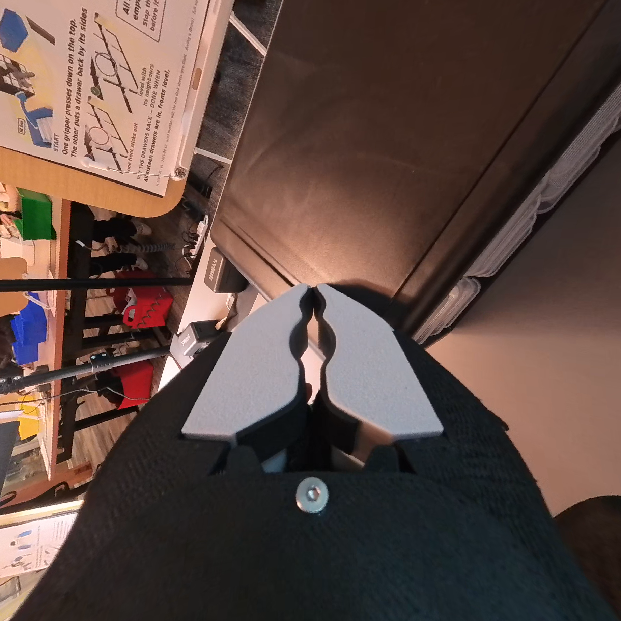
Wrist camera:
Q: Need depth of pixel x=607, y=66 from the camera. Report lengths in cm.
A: Roughly 7.8 centimetres from the viewpoint.
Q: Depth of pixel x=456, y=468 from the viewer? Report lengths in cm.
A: Roughly 5.7 centimetres.
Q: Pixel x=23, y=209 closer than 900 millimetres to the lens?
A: no
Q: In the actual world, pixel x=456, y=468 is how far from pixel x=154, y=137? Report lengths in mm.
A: Looks like 393 millimetres.
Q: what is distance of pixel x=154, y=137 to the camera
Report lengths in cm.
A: Close to 30.4 centimetres.
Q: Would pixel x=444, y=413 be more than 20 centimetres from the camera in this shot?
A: no
